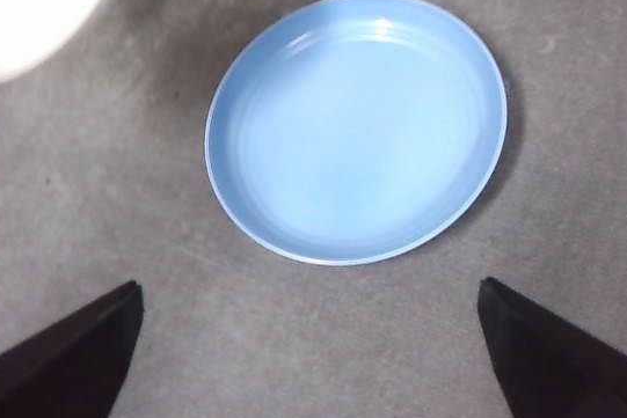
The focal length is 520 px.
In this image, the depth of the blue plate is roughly 362 mm.
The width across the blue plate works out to 199 mm.
